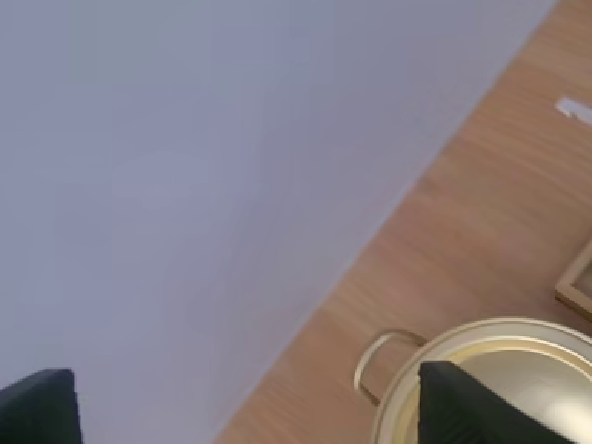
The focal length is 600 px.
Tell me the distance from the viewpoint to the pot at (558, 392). 13.0 in
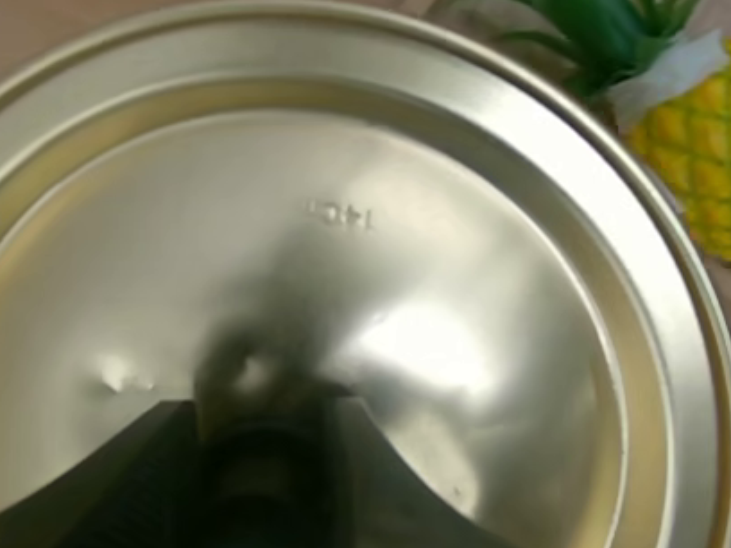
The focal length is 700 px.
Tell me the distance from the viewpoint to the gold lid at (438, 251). 5.3 in
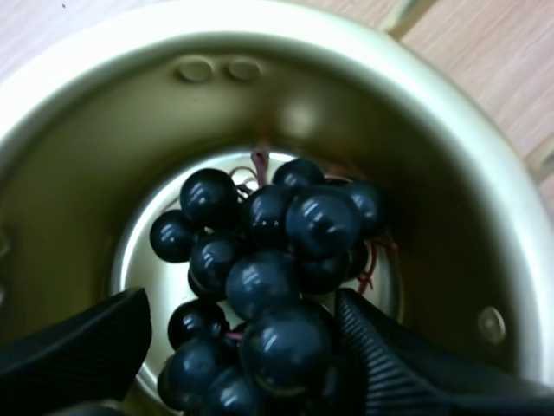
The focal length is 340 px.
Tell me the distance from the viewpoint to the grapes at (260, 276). 3.7 in
